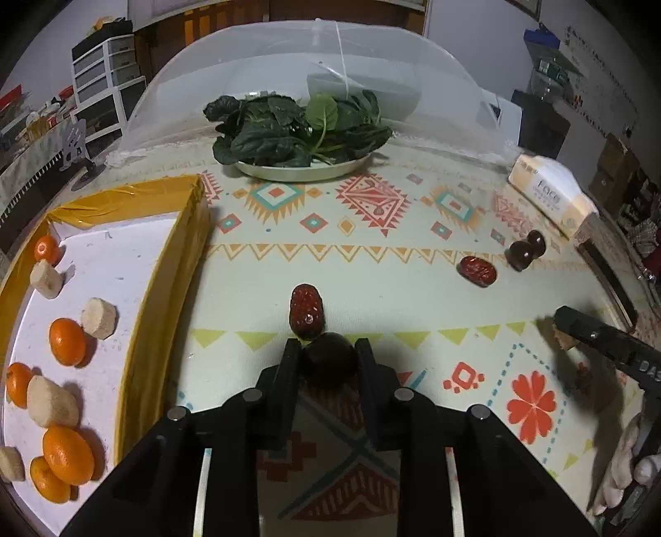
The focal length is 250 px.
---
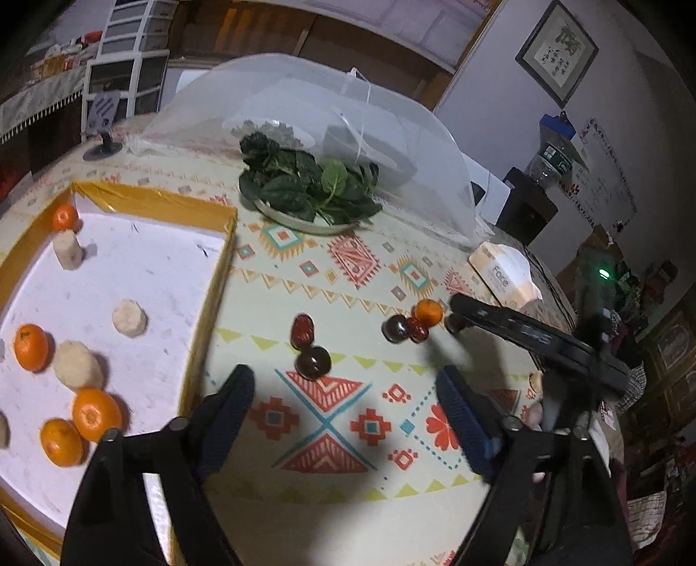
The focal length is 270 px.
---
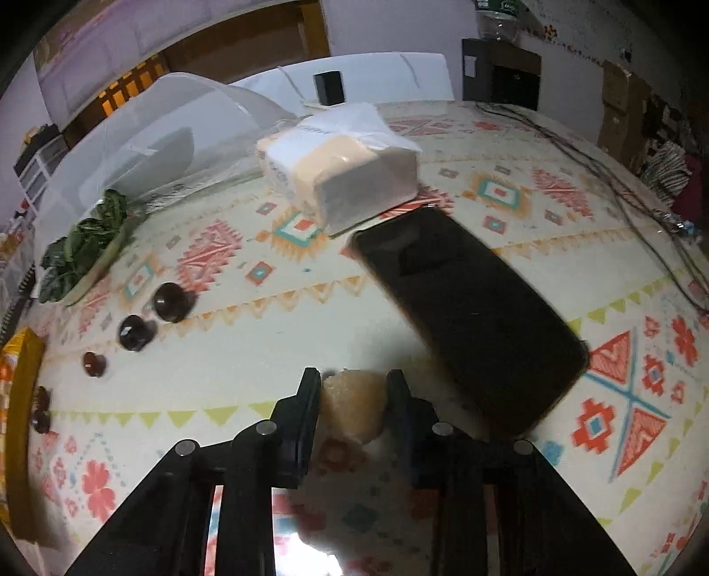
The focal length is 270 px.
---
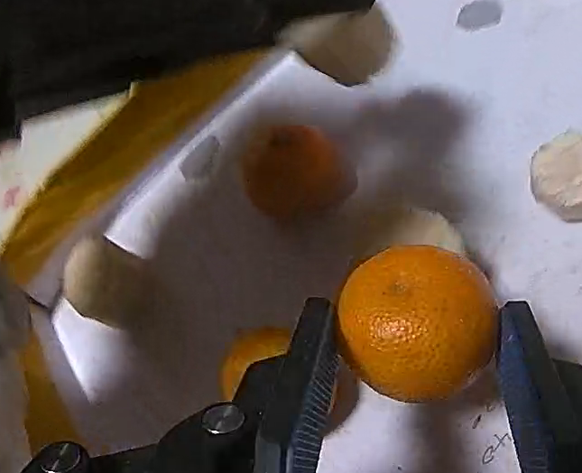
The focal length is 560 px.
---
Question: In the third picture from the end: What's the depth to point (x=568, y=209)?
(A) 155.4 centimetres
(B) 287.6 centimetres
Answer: A

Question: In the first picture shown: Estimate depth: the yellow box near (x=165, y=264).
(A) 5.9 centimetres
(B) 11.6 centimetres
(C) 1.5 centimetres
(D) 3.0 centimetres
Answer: B

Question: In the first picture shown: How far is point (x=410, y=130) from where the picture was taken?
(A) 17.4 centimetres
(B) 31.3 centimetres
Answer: B

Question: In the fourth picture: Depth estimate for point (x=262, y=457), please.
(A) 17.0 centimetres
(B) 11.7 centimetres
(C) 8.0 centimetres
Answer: C

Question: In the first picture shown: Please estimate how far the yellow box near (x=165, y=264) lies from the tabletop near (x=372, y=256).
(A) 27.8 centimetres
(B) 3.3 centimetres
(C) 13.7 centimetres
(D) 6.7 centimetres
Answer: C

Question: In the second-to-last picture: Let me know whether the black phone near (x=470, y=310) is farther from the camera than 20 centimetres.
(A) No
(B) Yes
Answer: A

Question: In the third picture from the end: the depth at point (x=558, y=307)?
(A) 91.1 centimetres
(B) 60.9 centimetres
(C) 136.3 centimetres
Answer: B

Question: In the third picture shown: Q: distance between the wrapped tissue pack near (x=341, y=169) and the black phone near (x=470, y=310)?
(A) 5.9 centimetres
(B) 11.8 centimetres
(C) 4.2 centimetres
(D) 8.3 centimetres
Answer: B

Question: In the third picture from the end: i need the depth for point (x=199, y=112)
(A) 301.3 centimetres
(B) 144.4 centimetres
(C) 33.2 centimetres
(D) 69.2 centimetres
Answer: C

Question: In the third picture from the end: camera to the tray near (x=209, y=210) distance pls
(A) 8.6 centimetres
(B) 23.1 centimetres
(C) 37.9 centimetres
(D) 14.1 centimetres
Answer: B

